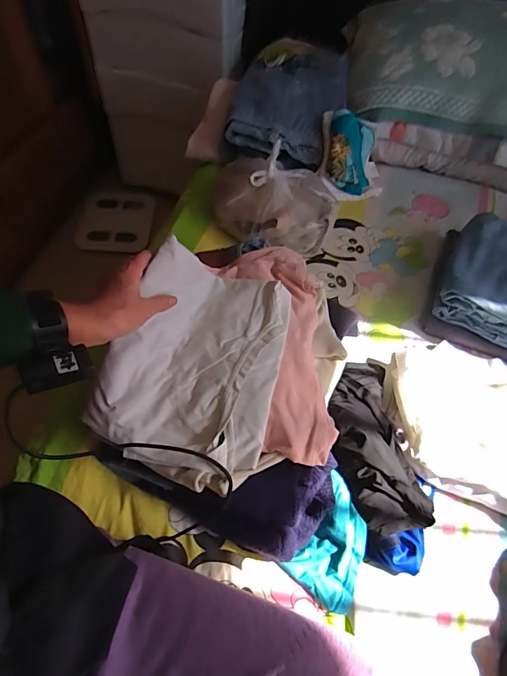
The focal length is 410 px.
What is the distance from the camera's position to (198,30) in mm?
1319

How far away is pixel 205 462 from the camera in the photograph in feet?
1.592

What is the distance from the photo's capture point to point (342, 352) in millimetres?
618

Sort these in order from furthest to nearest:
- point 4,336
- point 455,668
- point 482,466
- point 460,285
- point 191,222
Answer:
point 191,222
point 460,285
point 482,466
point 455,668
point 4,336

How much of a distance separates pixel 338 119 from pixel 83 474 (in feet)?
2.857

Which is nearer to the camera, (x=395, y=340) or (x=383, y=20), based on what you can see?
(x=395, y=340)

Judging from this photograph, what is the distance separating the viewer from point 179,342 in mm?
564

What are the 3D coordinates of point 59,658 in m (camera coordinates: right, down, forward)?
(-0.156, 0.257, 0.281)

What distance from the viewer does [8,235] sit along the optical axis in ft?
4.805

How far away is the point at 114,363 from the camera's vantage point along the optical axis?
520mm

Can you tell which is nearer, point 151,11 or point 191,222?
point 191,222

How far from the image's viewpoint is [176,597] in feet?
1.281

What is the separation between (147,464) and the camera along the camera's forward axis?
0.504 metres

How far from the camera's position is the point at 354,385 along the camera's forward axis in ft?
2.068

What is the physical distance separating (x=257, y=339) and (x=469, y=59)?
859mm

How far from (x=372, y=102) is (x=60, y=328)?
89.5cm

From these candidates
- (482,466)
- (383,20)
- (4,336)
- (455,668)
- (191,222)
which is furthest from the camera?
(383,20)

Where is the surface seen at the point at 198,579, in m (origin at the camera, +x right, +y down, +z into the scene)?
(-0.063, 0.279, 0.424)

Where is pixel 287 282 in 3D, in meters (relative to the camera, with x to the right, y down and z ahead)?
(0.048, -0.072, 0.617)

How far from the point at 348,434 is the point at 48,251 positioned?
57.42 inches

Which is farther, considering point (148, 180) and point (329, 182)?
point (148, 180)

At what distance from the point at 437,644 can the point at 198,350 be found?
48.2 centimetres

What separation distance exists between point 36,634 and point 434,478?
21.11 inches
